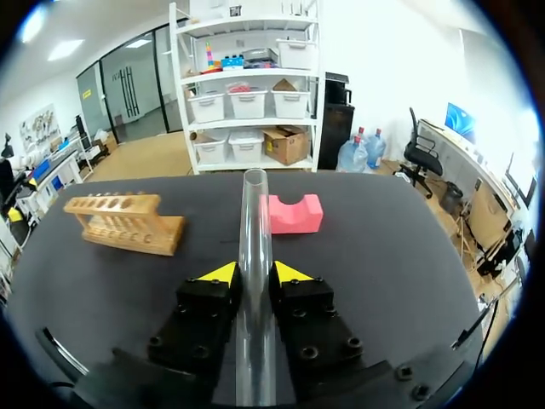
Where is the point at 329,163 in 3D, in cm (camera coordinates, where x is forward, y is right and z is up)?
(175.5, 71.2, 36.3)

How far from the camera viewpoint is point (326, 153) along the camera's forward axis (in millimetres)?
1696

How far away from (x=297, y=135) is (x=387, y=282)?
142.0 centimetres

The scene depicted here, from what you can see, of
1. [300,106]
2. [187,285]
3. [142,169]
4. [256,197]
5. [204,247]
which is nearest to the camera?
[187,285]

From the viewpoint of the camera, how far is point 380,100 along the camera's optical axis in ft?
4.978

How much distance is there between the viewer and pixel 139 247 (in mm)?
220

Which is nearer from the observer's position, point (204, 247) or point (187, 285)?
point (187, 285)

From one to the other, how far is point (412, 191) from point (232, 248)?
0.430 metres

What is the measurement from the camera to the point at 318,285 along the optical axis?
7.8 cm

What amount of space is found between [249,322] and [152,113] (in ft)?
12.709

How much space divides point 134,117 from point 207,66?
251.2 cm

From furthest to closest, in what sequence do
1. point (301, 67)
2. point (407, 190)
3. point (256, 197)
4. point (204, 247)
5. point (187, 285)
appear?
point (301, 67), point (407, 190), point (204, 247), point (256, 197), point (187, 285)

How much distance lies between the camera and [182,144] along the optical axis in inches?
99.57

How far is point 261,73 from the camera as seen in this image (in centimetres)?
109.9

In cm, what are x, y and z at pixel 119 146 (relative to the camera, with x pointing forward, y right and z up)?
(288.8, -306.5, 110.8)

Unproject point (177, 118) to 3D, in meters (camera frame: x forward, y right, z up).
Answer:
(2.976, -1.620, 1.534)

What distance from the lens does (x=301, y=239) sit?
24.8 centimetres

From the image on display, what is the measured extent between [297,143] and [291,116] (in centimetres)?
26.2

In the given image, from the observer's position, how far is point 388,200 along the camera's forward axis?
304mm

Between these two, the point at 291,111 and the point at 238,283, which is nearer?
the point at 238,283

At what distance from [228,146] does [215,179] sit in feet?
4.429

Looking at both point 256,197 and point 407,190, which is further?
point 407,190

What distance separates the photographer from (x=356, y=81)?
4.696 ft
